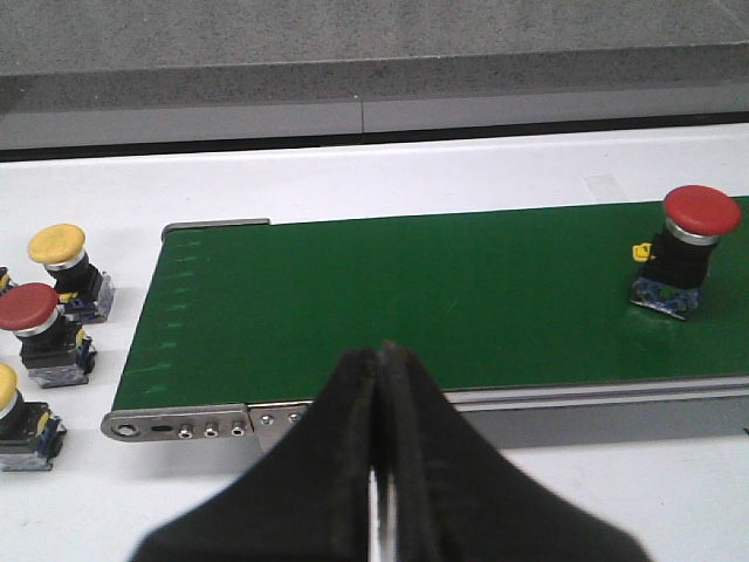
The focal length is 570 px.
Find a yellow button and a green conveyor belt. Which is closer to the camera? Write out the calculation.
Yellow button: pixel (55, 245), depth ≈ 40.4 cm
Green conveyor belt: pixel (506, 297), depth ≈ 36.6 cm
Compare the depths: 36.6 < 40.4
Answer: green conveyor belt
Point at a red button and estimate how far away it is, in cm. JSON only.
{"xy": [700, 210], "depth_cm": 32.0}
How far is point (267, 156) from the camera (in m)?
0.60
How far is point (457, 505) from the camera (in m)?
0.06
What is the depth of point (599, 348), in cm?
33.6
